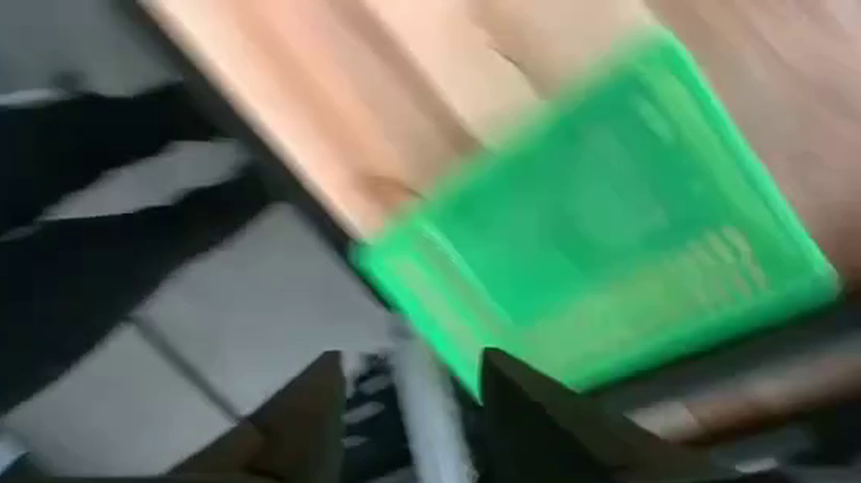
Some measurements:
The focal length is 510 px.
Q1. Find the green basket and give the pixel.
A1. (607, 268)

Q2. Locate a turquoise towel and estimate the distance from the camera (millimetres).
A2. I don't see any turquoise towel in this image.

